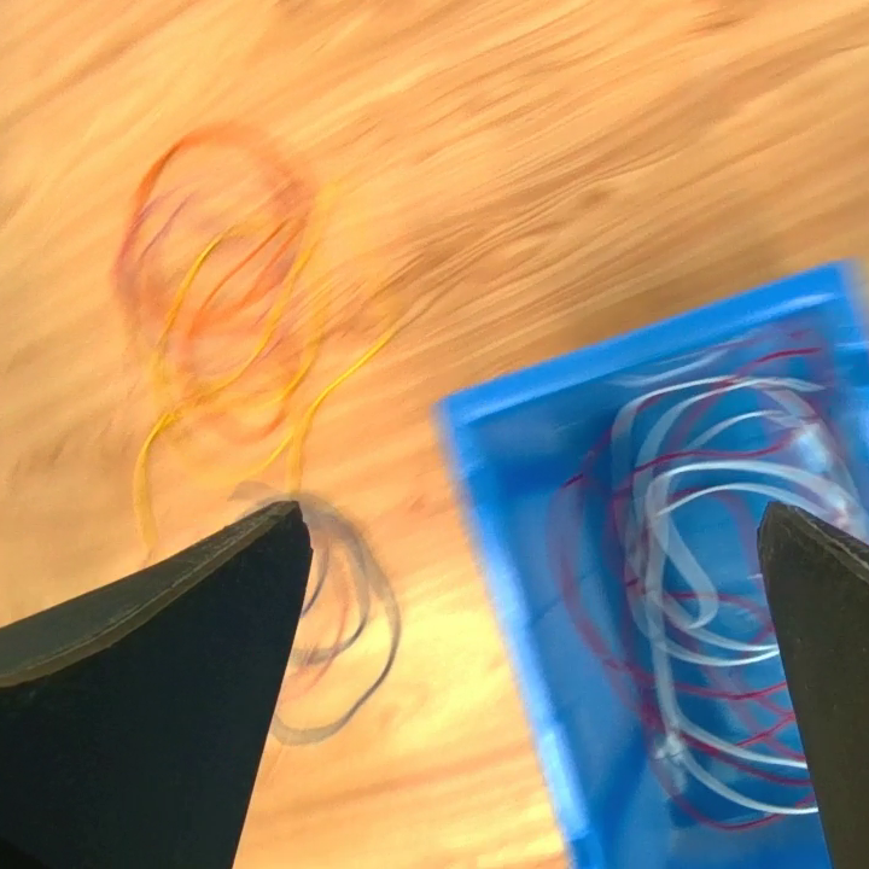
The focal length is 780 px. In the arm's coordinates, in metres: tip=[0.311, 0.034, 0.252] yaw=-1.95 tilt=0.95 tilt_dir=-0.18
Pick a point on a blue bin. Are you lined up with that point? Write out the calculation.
Blue bin: pixel (530, 418)
Where the gripper would land, going straight down: (670, 484)
Gap right in the picture ≈ -0.046 m
Gap up in the picture ≈ 0.029 m
Picture right, in the arm's axes = (cos(yaw), sin(yaw)) = (cos(-1.95), sin(-1.95)) = (-0.370, -0.929)
Picture up, in the arm's axes = (-sin(yaw), cos(yaw)) = (0.929, -0.370)
Move = gap right × picture right + gap up × picture up = -0.046 × (-0.370, -0.929) + 0.029 × (0.929, -0.370) = (0.044, 0.032) m
Goal = tip + move = (0.311, 0.034) + (0.044, 0.032) = (0.355, 0.066) m
Length of the move = √(0.044² + 0.032²) = 0.054 m
Lined up (within 0.02 m)? 0.054 ≥ 0.02, so no
